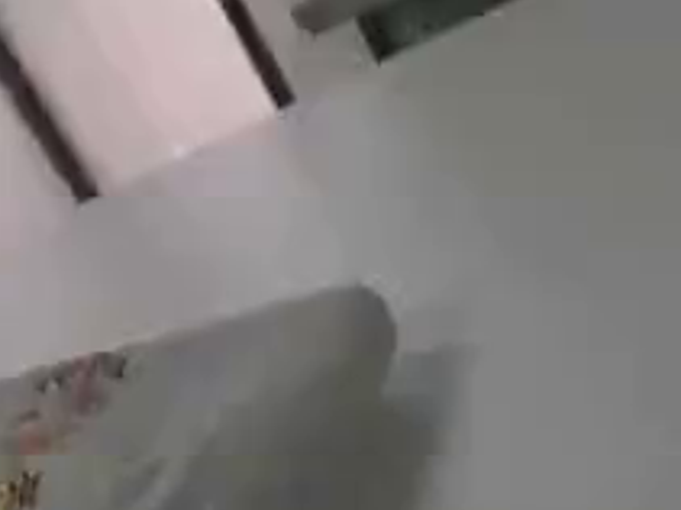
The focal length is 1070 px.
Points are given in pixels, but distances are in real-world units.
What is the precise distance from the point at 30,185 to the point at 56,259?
1.516 meters

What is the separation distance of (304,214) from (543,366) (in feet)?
0.646

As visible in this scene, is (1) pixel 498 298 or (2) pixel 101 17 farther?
(2) pixel 101 17

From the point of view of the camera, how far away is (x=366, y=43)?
147.0cm

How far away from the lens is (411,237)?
1.313 feet

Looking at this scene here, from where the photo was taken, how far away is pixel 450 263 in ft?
1.203

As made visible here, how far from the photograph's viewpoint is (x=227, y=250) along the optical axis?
0.480 m

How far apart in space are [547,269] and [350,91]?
27.9cm

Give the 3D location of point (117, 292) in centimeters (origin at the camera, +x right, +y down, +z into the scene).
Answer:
(-10.7, 1.8, 50.5)

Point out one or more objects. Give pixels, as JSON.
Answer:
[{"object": "shirt", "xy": [66, 492]}]

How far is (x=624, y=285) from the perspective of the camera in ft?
1.004

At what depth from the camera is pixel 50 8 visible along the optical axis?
1.844 m

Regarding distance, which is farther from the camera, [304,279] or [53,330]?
[53,330]

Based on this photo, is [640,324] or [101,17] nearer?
[640,324]

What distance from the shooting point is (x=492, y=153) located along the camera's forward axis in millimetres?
428

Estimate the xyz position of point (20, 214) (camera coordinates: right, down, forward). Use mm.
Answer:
(-634, -80, 2081)

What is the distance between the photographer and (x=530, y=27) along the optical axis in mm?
531
